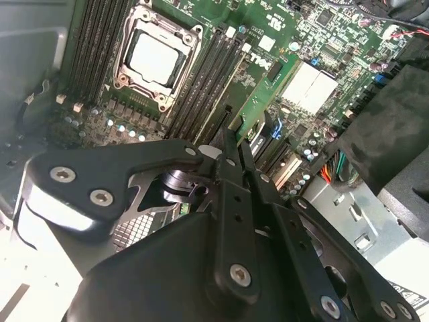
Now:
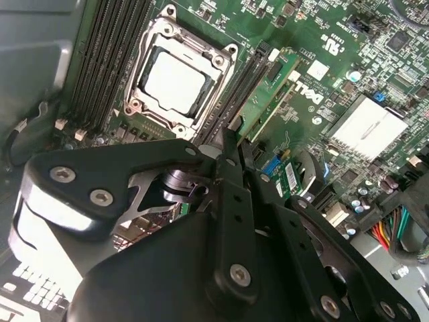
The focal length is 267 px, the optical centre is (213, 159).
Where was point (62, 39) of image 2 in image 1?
[59, 26]
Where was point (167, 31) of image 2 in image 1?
[145, 16]
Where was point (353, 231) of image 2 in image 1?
[308, 177]
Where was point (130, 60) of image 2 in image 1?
[116, 42]
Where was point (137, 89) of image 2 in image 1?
[123, 66]
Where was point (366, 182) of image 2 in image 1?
[315, 134]
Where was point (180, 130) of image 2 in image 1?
[161, 99]
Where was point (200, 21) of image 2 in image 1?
[171, 7]
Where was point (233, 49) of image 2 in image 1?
[199, 29]
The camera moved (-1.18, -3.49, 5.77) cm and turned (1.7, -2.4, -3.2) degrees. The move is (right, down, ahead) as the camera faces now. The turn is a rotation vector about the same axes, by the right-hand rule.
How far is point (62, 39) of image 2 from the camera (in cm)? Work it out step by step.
In image 1: (59, 26)
Lens distortion: small
Without the rotation = (59, 26) rotated by (-1.7, 2.4, 3.2) degrees = (83, 31)
Parallax in x = 83 - 62 = 21 px
Pixels from centre = 83 - 213 = -130 px
Depth = (focal length * move right - pixels from centre * move ahead) / parallax = (267 * (-1.18) - (-130) * 5.77) / 21 = (-315.06 - (-750.1)) / 21 = 435.04 / 21 = 20.7 cm
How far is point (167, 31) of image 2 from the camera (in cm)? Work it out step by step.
In image 1: (145, 16)
Lens distortion: small
Without the rotation = (145, 16) rotated by (-1.7, 2.4, 3.2) degrees = (165, 24)
Parallax in y = 24 - 31 = -7 px, too small to triangulate
Depth by eye ~ 20.7 cm
